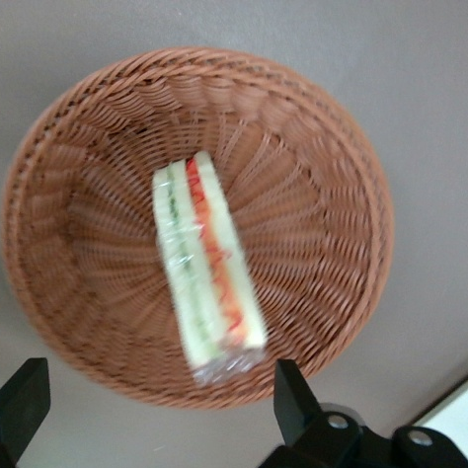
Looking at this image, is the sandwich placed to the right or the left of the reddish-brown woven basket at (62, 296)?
Right
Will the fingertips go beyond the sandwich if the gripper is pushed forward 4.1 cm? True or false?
False
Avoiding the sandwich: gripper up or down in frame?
Down
